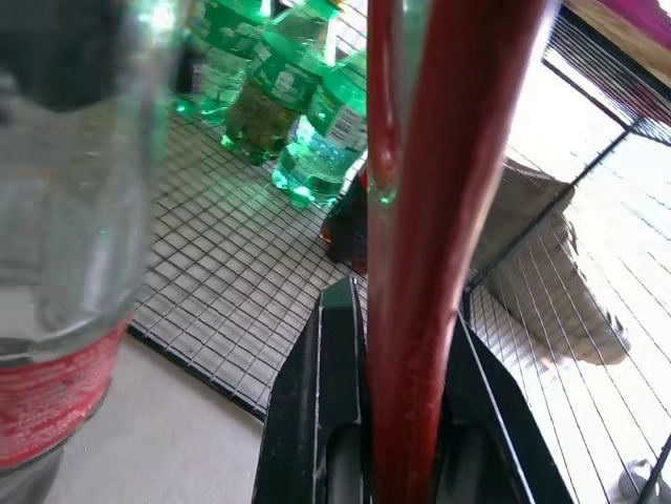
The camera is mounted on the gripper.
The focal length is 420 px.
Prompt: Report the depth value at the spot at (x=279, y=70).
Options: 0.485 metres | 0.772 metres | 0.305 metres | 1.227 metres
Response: 0.305 metres

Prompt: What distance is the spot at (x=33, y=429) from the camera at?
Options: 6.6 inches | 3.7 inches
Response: 3.7 inches

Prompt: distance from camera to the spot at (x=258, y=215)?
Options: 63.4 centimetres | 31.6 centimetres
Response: 31.6 centimetres

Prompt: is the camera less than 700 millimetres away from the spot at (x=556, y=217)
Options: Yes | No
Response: Yes

